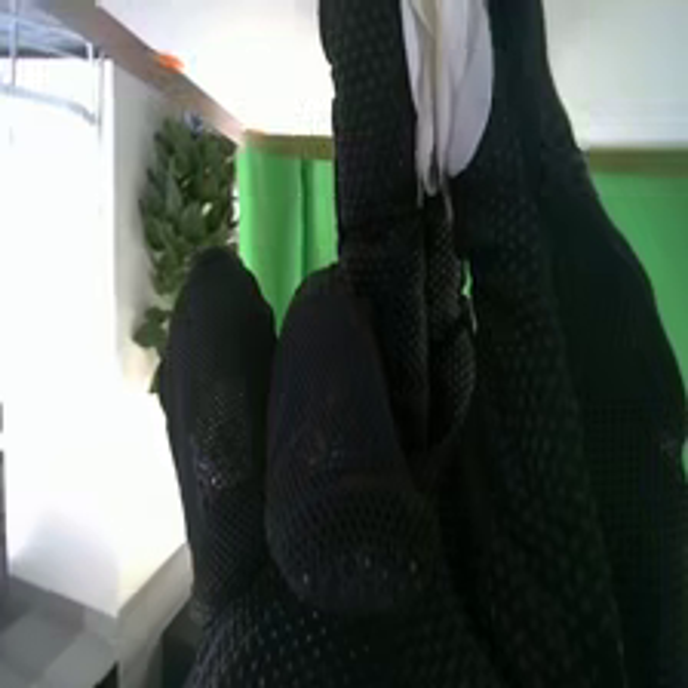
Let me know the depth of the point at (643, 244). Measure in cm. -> Close to 93.8 cm.
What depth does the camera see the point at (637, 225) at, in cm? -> That's 93.8 cm.
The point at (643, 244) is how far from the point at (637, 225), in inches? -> 1.3 in
